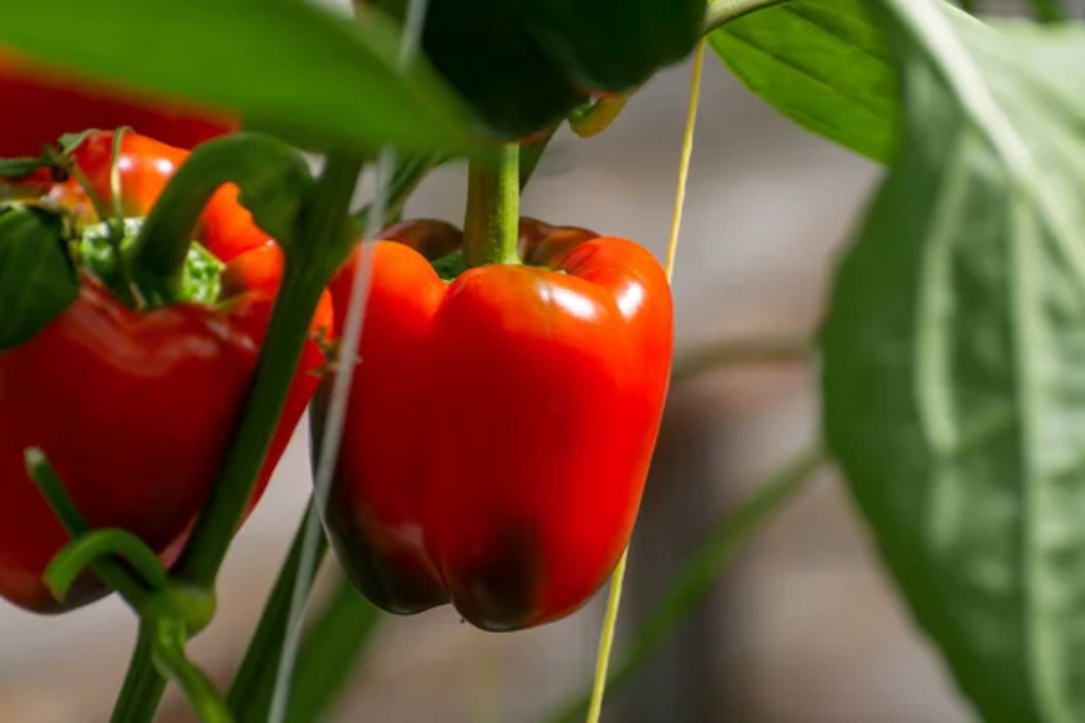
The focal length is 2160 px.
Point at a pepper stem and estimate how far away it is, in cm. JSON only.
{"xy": [194, 190], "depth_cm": 43.9}
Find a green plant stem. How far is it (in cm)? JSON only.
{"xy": [277, 366], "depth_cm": 44.4}
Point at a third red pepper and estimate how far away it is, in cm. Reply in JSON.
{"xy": [500, 425], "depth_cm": 48.9}
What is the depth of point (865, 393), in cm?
36.0
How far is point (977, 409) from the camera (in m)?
0.368
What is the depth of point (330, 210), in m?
0.427
